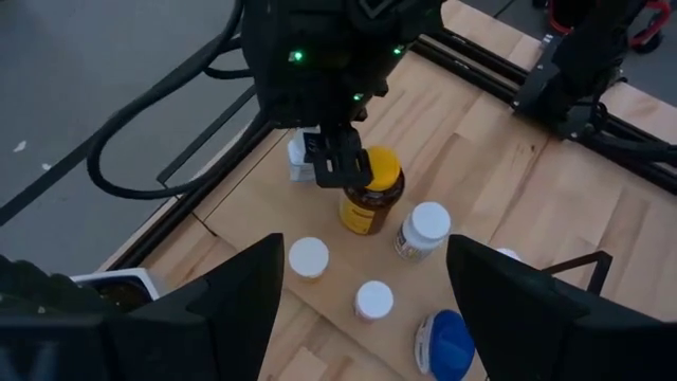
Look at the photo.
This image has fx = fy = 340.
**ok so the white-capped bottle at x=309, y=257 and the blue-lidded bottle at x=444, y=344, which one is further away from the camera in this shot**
the white-capped bottle

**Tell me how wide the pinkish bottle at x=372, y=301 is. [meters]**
roughly 0.041 meters

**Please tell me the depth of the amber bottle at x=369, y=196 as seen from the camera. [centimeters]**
roughly 35.6 centimeters

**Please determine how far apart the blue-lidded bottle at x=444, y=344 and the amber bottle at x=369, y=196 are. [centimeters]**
roughly 16.2 centimeters

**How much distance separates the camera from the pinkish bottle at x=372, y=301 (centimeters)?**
roughly 35.6 centimeters

